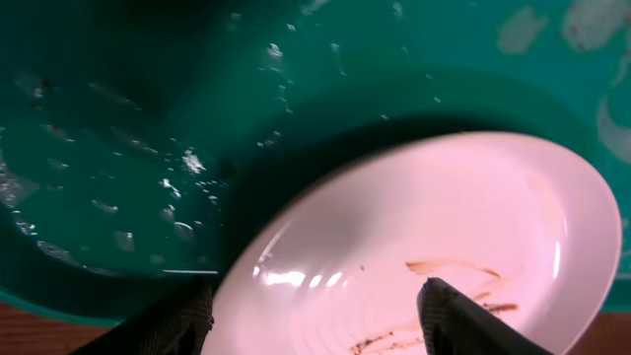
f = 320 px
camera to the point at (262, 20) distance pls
~8.9cm
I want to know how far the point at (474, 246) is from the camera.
~14.8cm
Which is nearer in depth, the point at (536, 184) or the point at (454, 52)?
the point at (454, 52)
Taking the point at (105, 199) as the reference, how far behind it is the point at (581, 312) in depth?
~6.3cm
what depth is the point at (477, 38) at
~10.2cm
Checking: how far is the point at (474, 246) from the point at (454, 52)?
~8.9cm
